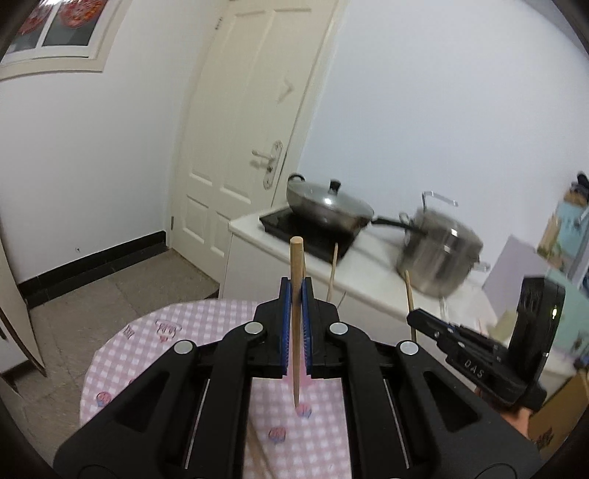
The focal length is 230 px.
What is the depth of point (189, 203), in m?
1.443
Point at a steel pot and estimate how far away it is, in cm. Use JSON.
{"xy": [438, 258], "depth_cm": 56.9}
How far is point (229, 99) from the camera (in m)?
1.125
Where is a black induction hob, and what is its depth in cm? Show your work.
Location: (285, 225)
Edge pixels: (260, 217), (347, 249)
Size in pixels = sqrt((347 - 260)**2 + (249 - 217)**2) = 93 px
Actual size ~ 28.0 cm
Depth = focal length * actual size / size in pixels = 230 * 28.0 / 93 = 69.2 cm
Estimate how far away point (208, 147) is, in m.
1.262
